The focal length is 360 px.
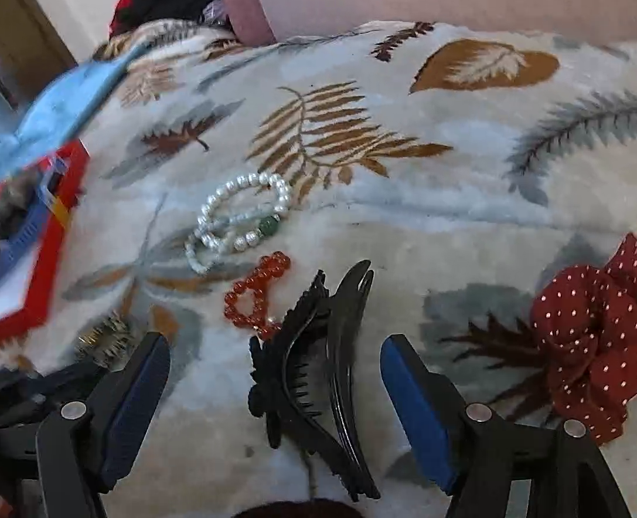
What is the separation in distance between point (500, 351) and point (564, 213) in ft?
0.303

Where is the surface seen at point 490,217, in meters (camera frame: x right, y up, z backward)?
(0.098, 0.022, -0.186)

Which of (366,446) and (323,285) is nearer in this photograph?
(366,446)

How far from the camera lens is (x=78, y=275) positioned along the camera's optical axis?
0.252 meters

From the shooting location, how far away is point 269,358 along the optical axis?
153 millimetres

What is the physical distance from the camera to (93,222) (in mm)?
289

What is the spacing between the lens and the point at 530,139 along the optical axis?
0.689ft

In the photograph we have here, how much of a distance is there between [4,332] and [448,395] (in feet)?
1.089

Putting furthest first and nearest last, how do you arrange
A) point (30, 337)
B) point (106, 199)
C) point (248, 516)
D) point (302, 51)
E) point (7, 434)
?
point (302, 51) > point (106, 199) > point (30, 337) > point (248, 516) > point (7, 434)

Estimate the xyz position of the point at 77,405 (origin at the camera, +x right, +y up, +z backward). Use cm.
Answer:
(-5.6, -3.6, -6.7)

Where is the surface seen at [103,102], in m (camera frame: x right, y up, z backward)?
(-0.360, 0.267, -0.489)

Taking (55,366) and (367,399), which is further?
(55,366)

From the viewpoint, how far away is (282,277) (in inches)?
7.94

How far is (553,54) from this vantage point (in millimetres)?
266

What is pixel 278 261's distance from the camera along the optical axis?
0.208 meters

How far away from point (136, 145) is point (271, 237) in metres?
0.251

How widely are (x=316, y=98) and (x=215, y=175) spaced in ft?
0.393

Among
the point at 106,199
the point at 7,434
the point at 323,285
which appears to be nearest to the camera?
the point at 7,434

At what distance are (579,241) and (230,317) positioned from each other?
201 mm

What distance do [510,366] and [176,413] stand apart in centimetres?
16.4

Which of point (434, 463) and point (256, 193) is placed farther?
point (256, 193)

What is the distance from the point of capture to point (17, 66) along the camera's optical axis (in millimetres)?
753

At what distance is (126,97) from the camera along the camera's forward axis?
47.2cm
